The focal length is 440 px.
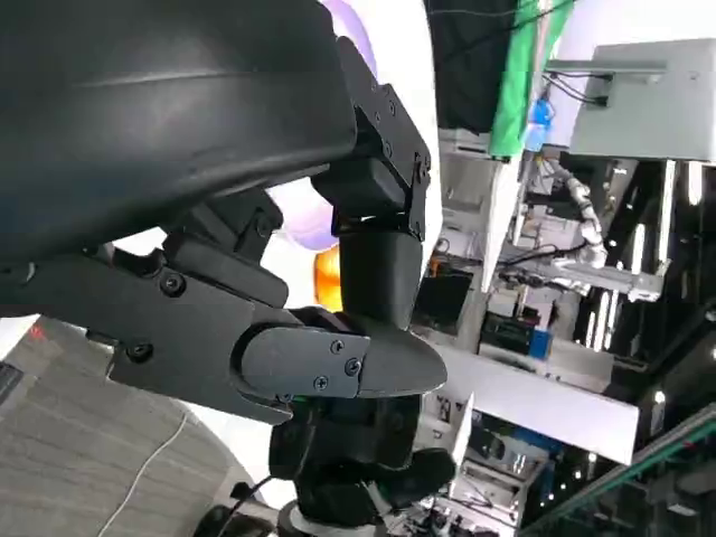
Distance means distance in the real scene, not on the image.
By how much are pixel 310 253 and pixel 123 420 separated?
3.555ft

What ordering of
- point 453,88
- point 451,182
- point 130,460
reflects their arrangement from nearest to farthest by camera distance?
point 453,88, point 130,460, point 451,182

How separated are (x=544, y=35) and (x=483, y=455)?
13.843ft

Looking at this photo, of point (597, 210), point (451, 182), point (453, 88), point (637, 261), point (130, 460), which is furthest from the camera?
point (637, 261)

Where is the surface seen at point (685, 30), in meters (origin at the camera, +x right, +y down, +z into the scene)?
(1.359, -1.018, 1.844)

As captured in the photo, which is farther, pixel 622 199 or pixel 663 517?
pixel 622 199

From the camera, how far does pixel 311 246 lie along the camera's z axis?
1.212 ft

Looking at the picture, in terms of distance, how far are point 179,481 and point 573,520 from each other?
4.231 metres

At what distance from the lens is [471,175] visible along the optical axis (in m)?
3.432

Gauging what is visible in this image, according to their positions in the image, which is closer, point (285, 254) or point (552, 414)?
point (285, 254)

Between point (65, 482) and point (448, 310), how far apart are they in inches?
83.90

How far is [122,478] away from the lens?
125.0 cm

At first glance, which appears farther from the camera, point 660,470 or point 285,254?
point 660,470

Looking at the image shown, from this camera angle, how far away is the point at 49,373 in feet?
3.220

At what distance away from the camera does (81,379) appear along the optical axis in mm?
1057

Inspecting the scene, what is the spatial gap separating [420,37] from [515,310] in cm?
476.6

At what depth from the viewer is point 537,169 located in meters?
2.802

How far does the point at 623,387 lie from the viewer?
180.81 inches

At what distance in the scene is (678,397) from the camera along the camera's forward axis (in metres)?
3.920

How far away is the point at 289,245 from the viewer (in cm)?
38.5

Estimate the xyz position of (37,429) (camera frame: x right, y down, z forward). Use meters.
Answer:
(-0.736, 0.360, 0.982)

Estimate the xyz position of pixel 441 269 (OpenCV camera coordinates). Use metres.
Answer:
(0.498, -0.008, 2.847)

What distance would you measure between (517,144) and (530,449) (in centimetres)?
416.6
